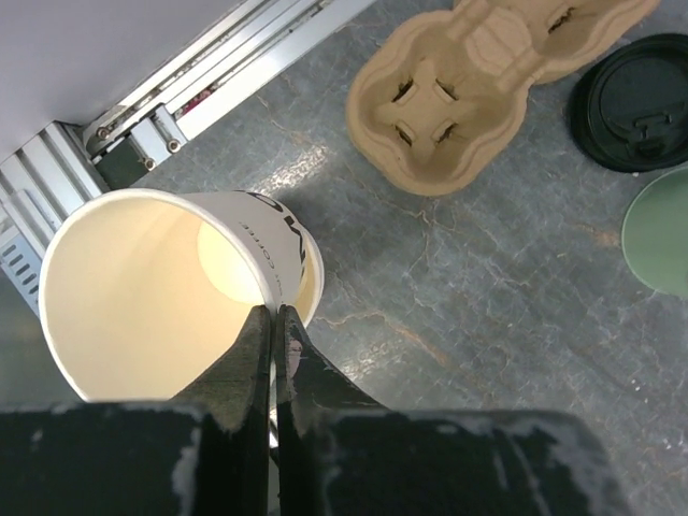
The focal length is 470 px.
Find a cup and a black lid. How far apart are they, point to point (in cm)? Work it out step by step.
Cup: pixel (163, 262), depth: about 19.7 cm
Black lid: pixel (650, 96), depth: about 33.3 cm
Difference in the image plane: about 33.9 cm
Depth difference = 33.3 - 19.7 = 13.6 cm
Straight-line distance = sqrt(difference in the image plane^2 + depth difference^2) = sqrt(33.9^2 + 13.6^2) = 36.5 cm
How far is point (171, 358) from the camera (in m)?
0.187
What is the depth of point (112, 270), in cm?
17.1
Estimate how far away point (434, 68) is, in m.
0.340
